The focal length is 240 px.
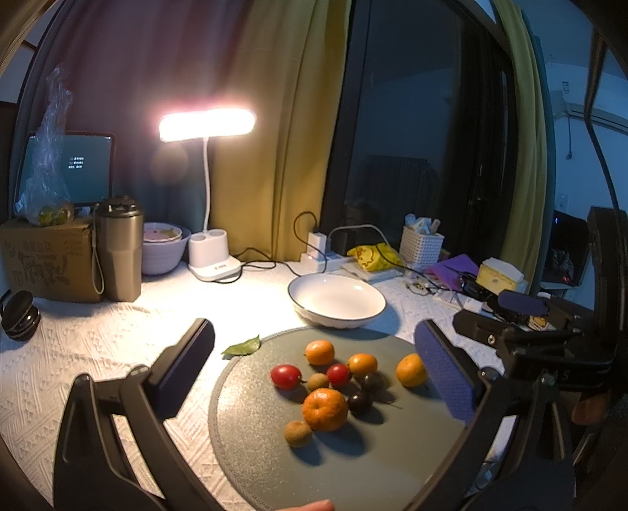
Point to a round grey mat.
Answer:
(275, 464)

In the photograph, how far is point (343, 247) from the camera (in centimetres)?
61.3

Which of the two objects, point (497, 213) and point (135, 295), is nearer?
point (135, 295)

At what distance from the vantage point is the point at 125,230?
271mm

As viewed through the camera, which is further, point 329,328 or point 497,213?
point 497,213

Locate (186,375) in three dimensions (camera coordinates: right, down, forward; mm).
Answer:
(-48, 47, 75)

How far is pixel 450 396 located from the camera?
0.220 feet

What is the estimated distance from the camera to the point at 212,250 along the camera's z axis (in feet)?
1.551

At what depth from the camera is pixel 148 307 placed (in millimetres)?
312

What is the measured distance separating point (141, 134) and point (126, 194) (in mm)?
140

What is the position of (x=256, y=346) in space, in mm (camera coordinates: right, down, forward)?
(-72, 121, 293)

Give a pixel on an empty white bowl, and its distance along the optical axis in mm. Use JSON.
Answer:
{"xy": [338, 301], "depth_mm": 442}

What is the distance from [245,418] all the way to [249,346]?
0.370ft

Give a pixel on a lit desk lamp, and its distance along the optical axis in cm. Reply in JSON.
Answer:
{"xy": [208, 125], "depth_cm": 30.1}

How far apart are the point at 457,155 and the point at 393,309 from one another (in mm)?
941

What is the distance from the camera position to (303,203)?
21.93 inches

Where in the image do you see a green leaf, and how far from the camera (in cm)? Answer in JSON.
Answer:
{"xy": [242, 347], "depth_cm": 28.7}

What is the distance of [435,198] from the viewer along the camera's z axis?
94.5 cm

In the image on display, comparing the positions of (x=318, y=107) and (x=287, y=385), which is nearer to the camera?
(x=287, y=385)

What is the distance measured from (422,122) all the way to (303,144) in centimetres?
57.0

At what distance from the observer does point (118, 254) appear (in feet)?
0.894
